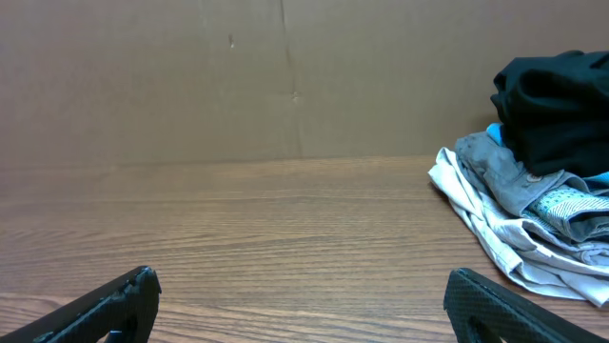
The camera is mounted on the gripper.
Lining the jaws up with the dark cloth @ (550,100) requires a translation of 23.4 cm right and 1.1 cm up.
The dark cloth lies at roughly 29.0 cm from the camera.
